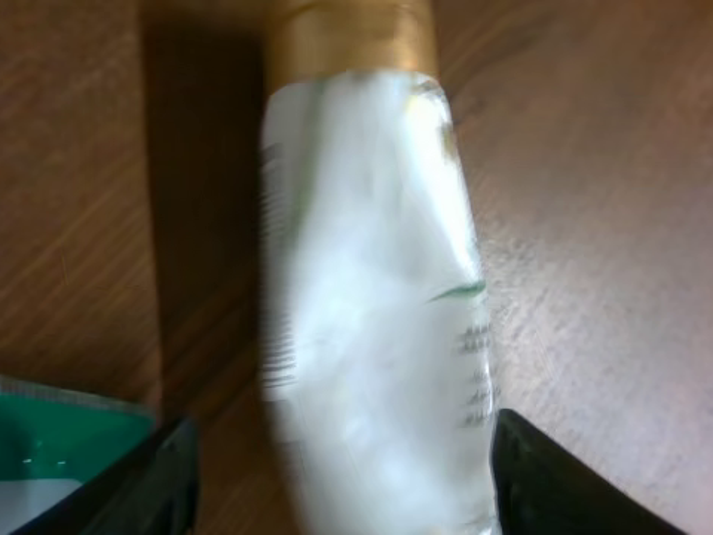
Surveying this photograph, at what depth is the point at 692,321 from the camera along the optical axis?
245mm

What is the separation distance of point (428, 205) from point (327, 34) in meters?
0.050

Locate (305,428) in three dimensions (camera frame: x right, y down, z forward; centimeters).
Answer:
(-1.3, 4.0, 11.9)

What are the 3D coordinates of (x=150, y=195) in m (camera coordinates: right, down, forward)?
(-0.060, -0.021, 0.139)

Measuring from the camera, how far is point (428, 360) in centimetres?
12.5

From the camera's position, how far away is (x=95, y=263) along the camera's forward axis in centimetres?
13.3

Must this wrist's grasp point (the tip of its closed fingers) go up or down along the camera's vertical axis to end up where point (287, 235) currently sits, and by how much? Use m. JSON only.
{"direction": "up", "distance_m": 0.042}

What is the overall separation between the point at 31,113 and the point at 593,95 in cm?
21.9

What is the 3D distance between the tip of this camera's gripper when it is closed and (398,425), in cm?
3.1

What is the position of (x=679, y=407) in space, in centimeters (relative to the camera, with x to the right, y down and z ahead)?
(16.0, 6.9, 23.9)

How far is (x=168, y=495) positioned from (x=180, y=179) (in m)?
0.093

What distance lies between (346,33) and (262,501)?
138 mm

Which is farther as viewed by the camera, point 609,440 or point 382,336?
point 609,440

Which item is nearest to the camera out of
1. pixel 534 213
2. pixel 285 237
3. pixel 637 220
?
pixel 285 237

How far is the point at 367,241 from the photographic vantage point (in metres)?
0.121

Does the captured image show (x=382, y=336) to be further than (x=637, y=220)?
No

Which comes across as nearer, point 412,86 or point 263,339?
point 412,86

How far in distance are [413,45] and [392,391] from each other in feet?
0.296

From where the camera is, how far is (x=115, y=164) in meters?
0.135

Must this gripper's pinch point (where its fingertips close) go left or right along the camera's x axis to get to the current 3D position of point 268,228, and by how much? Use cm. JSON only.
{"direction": "left", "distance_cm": 2.0}

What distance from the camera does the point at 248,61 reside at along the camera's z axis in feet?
0.501

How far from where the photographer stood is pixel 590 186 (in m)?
0.216

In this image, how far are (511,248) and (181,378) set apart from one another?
0.133 meters

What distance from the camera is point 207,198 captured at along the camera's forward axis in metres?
0.146

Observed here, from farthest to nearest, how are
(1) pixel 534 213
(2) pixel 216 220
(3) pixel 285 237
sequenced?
(1) pixel 534 213, (2) pixel 216 220, (3) pixel 285 237

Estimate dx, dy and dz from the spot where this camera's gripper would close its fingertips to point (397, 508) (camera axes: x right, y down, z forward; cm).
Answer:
(1.3, 2.7, 2.6)

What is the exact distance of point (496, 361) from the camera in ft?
0.624
